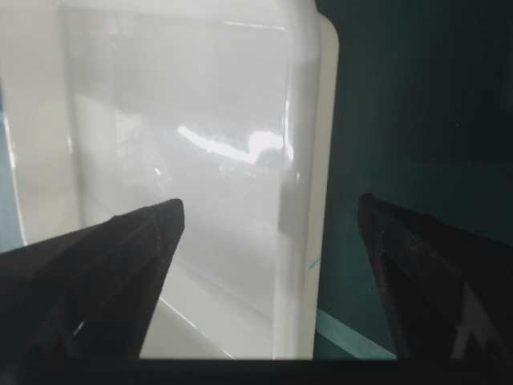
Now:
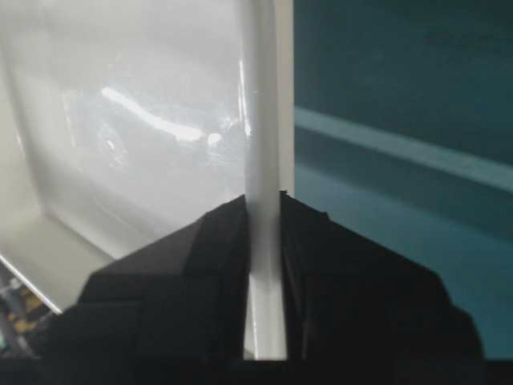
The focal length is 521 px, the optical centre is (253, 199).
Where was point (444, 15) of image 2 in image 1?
[344, 168]
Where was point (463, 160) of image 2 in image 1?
[361, 341]
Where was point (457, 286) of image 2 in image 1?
out of view
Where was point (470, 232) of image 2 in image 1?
out of view
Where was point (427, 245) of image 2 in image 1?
out of view
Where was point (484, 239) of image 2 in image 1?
out of view
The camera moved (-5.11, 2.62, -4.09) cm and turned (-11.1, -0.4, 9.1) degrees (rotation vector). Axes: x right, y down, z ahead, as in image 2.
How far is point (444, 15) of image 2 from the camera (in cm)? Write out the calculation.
Match in image 1: (344, 168)
Lens distortion: small
Without the rotation = (344, 168) rotated by (11.1, 0.4, -9.1) degrees = (336, 49)
Shift in x = 336 − 444 = -108 px
Pixels from centre = 336 − 253 = 83 px
Depth = (focal length × move right − pixels from centre × move ahead) / shift = (521 × (-5.11) − 83 × (-4.09)) / (-108) = (-2662.31 − (-339.47)) / (-108) = -2322.84 / (-108) = 21.5 cm
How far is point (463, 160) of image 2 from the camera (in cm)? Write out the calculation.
Match in image 1: (361, 341)
Lens distortion: small
Without the rotation = (361, 341) rotated by (11.1, 0.4, -9.1) degrees = (374, 219)
Shift in x = 374 − 463 = -89 px
Pixels from centre = 374 − 253 = 121 px
Depth = (focal length × move right − pixels from centre × move ahead) / shift = (521 × (-5.11) − 121 × (-4.09)) / (-89) = (-2662.31 − (-494.89)) / (-89) = -2167.42 / (-89) = 24.4 cm
